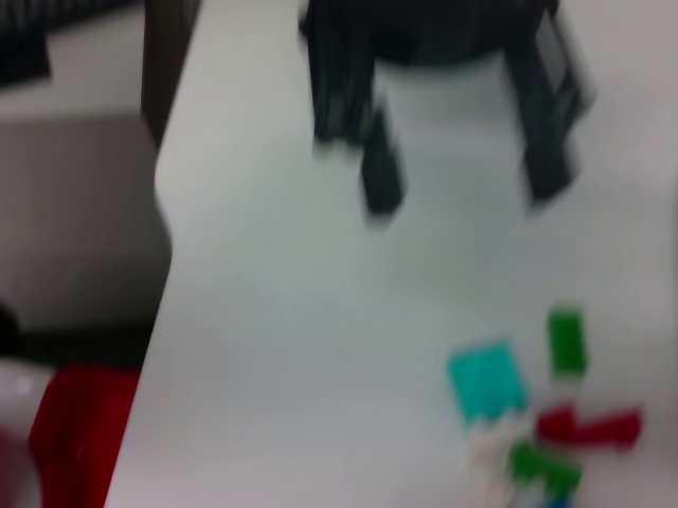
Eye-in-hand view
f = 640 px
[request] Distance of the spot at pixel (209, 454) from camera < 30 in?
A. Yes
B. No
[reply] A
[request] Distance of the spot at pixel (183, 306) from camera < 20 in?
A. No
B. Yes
[reply] B
[request] Distance of the spot at pixel (77, 352) from camera < 30 in?
A. No
B. Yes
[reply] A
[request] Distance of the spot at pixel (60, 289) from camera < 91 in?
A. Yes
B. No
[reply] A
